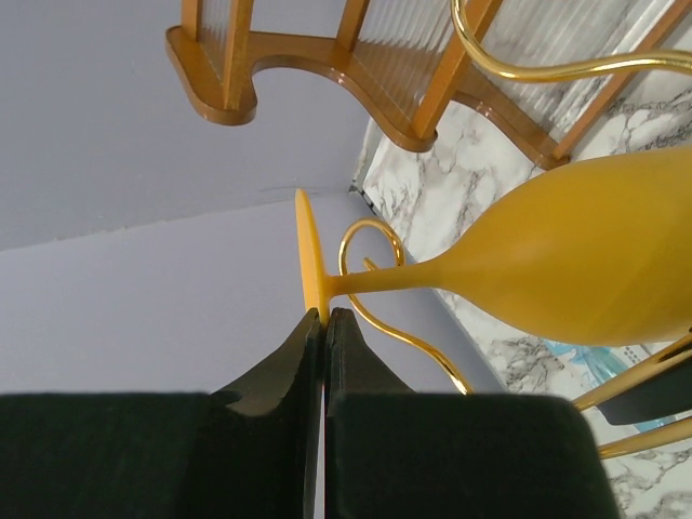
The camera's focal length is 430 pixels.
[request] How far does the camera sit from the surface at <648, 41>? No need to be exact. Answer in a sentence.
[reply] Relative to the camera, the surface at <648, 41> sits at a depth of 305 mm.
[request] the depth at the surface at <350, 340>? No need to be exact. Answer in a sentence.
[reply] From where the picture was taken, the surface at <350, 340> is about 109 mm away.
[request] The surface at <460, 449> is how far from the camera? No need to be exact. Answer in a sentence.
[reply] The camera's distance to the surface at <460, 449> comes out to 31 mm.
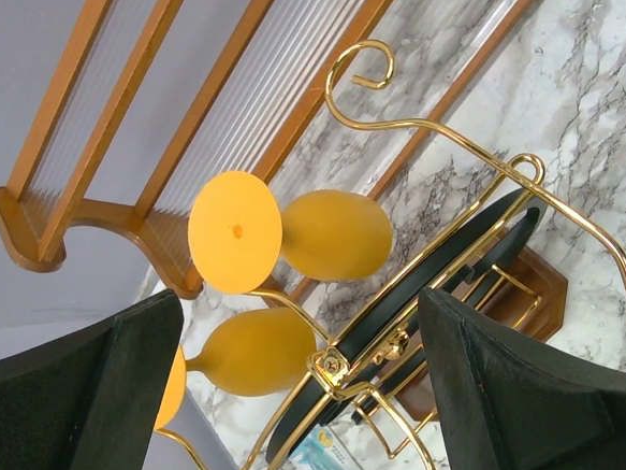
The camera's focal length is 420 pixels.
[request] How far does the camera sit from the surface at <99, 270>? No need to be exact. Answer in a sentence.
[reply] Relative to the camera, the surface at <99, 270> sits at a depth of 685 mm.
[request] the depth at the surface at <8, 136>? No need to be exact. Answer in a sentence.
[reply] From where the picture was taken, the surface at <8, 136> is about 474 mm away.
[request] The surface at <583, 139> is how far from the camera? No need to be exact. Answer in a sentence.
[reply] The camera's distance to the surface at <583, 139> comes out to 395 mm.
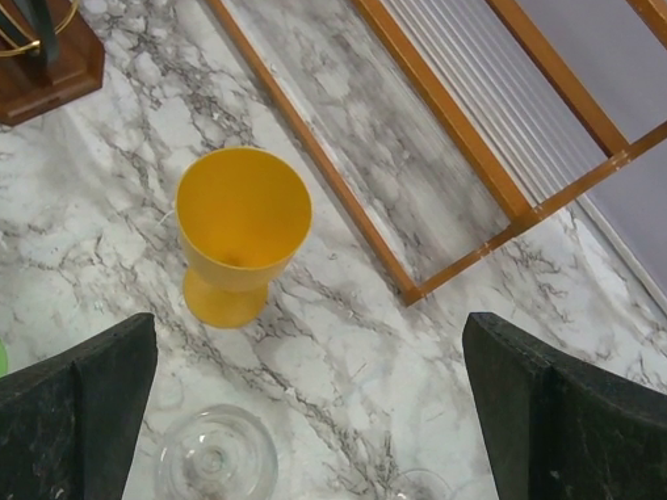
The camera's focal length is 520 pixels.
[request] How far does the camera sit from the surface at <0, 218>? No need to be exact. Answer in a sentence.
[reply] Relative to the camera, the surface at <0, 218> sits at a depth of 433 mm.
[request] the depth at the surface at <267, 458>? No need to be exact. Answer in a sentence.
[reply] From where the picture was taken, the surface at <267, 458> is about 423 mm away.
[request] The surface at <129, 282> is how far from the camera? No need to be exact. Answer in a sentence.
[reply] The camera's distance to the surface at <129, 282> comes out to 442 mm.
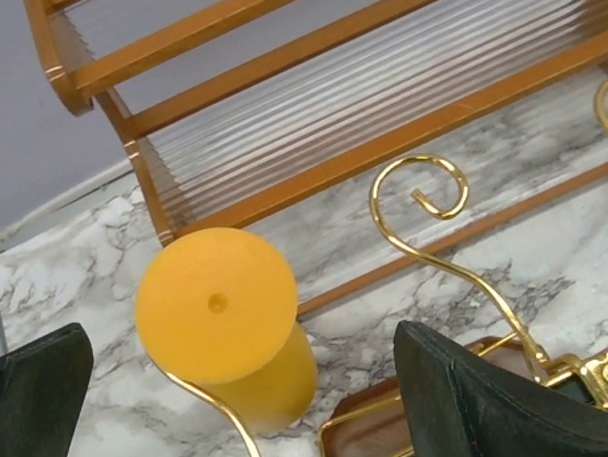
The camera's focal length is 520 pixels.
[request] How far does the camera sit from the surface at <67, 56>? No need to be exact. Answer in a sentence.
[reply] Relative to the camera, the surface at <67, 56> sits at a depth of 295 mm.
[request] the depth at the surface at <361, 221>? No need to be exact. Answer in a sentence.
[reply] From where the picture was taken, the surface at <361, 221> is about 554 mm away.
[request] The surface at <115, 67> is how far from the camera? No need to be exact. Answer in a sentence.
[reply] The camera's distance to the surface at <115, 67> comes out to 291 mm.
